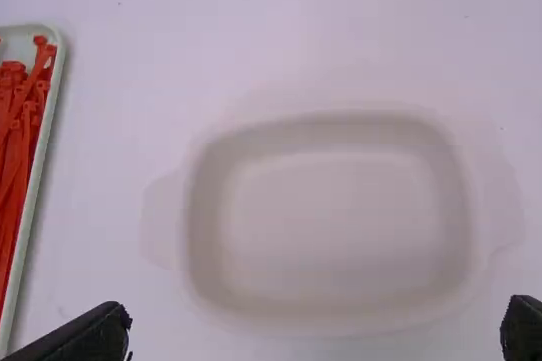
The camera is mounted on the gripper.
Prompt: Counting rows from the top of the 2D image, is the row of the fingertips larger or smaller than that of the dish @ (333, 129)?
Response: larger

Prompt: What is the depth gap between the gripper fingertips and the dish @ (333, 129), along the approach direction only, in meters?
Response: 0.197 meters

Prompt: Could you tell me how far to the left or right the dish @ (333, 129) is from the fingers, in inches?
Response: 0.5 inches to the right

